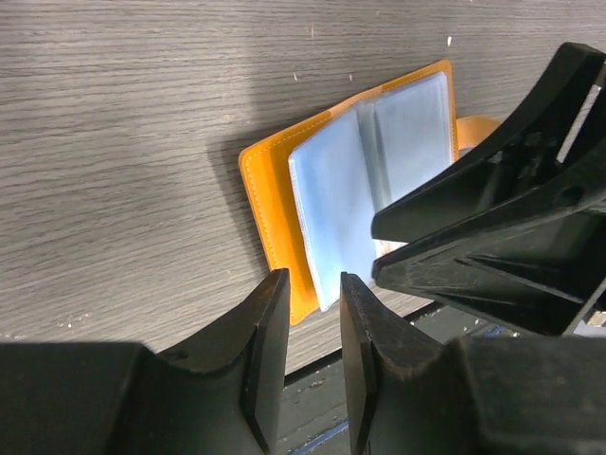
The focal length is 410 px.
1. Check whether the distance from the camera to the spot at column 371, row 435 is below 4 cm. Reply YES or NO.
NO.
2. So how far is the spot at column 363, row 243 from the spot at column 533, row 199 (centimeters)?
roughly 10.9 cm
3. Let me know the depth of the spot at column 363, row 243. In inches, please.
Somewhere near 9.4 in.
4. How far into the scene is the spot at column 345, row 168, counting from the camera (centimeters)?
21.1 cm from the camera.
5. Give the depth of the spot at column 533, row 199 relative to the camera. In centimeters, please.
I'd estimate 14.4 cm.
